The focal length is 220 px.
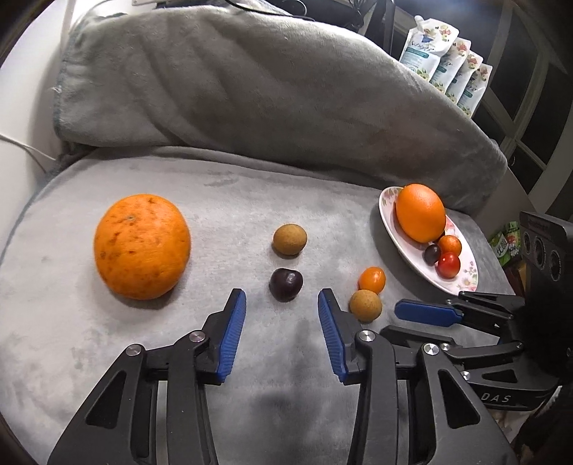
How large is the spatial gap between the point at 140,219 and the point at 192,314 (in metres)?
0.072

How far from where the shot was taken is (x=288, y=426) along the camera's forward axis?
0.324 ft

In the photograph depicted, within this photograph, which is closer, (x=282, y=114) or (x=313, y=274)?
(x=313, y=274)

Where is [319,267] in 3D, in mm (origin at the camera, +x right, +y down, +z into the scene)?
(33, 26, 192)

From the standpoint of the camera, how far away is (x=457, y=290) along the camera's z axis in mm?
184

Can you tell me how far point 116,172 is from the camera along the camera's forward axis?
19.5 centimetres

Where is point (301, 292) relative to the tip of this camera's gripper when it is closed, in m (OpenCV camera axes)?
(0.015, 0.009, 0.040)

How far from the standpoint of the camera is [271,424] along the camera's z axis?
0.321 ft

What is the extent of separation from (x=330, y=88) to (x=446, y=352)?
0.816 feet

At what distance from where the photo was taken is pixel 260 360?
0.418 feet

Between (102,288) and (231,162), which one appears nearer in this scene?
(102,288)

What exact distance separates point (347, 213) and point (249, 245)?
0.130 metres

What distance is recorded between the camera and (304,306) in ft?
0.535

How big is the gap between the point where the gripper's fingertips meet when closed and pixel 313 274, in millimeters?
60

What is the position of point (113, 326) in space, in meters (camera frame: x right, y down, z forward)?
(-0.115, 0.060, 0.108)

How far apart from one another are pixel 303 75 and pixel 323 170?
0.142 m

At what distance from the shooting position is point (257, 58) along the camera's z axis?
6.53 inches

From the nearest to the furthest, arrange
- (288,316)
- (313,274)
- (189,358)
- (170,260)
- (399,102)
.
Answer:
(189,358), (170,260), (288,316), (313,274), (399,102)

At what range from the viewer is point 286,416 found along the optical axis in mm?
104

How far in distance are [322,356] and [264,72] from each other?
261 millimetres

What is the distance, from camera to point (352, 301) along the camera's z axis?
16.5 centimetres

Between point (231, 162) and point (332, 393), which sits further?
point (231, 162)

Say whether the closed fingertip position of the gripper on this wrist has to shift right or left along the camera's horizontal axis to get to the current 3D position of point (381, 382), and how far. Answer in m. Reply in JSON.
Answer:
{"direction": "right", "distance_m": 0.031}

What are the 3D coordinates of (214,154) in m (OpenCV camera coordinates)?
(-0.085, -0.104, 0.253)

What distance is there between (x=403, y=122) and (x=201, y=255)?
0.286m

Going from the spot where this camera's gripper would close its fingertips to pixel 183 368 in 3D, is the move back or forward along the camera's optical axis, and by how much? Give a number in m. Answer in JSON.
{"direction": "back", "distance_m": 0.072}

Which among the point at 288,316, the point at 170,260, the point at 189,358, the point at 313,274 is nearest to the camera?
the point at 189,358
